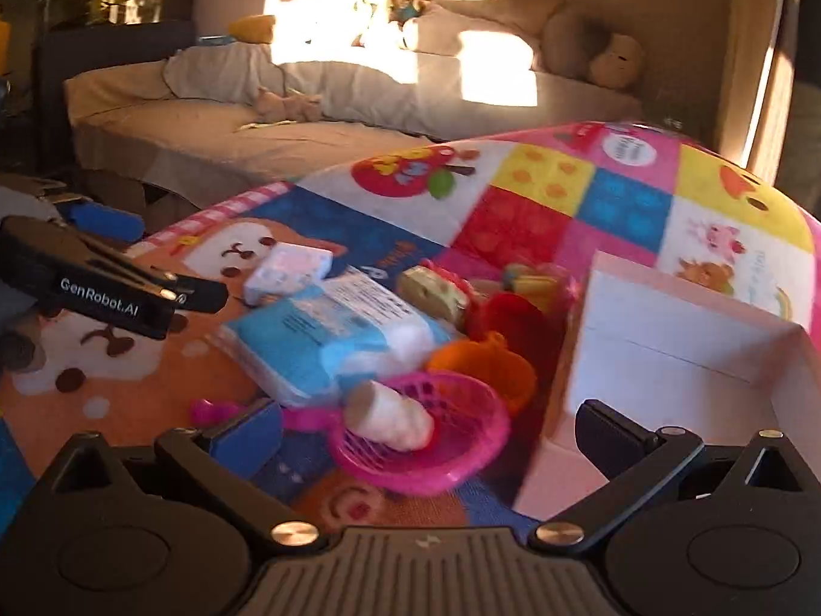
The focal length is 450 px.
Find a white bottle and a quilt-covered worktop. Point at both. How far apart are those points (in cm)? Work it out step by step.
White bottle: at (387, 419), depth ≈ 19.0 cm
Quilt-covered worktop: at (631, 201), depth ≈ 45.2 cm
Offset in the image plane ≈ 29.0 cm
Depth offset = 45.2 - 19.0 = 26.2 cm
Total distance = √(offset in the image plane² + depth offset²) = √(29.0² + 26.2²) = 39.1 cm
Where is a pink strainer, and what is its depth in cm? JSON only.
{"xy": [423, 446], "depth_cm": 20.3}
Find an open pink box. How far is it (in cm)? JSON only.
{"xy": [681, 364], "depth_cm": 30.9}
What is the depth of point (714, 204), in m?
0.440
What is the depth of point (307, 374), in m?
0.212
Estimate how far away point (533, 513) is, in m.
0.180
